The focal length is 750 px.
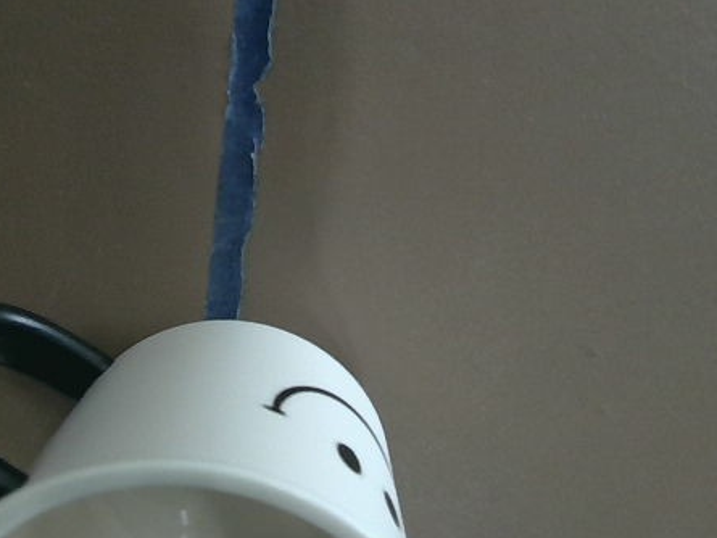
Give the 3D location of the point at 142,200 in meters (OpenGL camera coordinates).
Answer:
(-0.055, 0.017, -0.189)

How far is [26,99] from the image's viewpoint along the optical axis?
0.581ft

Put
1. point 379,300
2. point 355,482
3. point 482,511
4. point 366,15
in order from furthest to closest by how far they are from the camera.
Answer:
1. point 482,511
2. point 379,300
3. point 366,15
4. point 355,482

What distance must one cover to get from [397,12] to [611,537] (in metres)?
0.176

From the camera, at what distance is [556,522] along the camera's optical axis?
239mm

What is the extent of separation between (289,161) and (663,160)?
0.098m

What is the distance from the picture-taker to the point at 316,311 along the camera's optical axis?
8.06 inches

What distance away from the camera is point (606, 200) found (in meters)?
0.205

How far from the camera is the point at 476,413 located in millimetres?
222

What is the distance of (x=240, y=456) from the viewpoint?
0.135 meters

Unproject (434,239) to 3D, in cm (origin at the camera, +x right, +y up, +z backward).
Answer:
(2.0, 0.8, -20.2)

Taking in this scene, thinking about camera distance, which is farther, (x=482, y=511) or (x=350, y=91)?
(x=482, y=511)

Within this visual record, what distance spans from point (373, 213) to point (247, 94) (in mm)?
44

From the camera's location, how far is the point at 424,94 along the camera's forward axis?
18.9 cm

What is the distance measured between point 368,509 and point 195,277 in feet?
0.261

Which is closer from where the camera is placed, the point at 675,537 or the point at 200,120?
the point at 200,120

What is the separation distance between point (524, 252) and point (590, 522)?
0.096m

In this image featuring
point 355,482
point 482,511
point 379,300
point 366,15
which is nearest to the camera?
point 355,482

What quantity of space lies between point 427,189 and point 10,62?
106mm

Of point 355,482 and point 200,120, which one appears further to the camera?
point 200,120

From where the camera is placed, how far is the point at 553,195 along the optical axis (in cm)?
20.2

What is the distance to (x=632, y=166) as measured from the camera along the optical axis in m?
0.202

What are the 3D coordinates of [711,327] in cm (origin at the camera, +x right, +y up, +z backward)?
(10.2, -1.7, -22.2)
